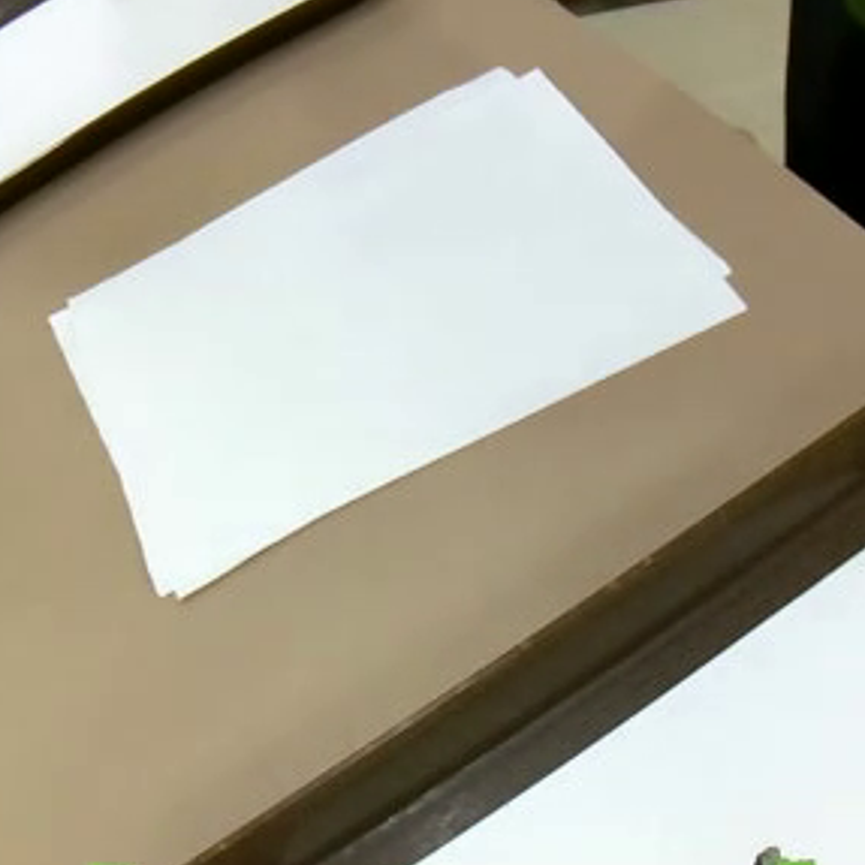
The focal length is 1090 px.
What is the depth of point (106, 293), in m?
0.570
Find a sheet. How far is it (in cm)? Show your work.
Pixel: (474, 260)
Edges: (110, 449), (636, 180)
Apparent size = sqrt((636 - 110)^2 + (449 - 180)^2) = 591 px
True size ≈ 29.5 cm
Depth = focal length * true size / apparent size = 1090 * 29.5 / 591 = 54.4 cm
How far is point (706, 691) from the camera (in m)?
0.392
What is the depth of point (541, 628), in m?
0.424
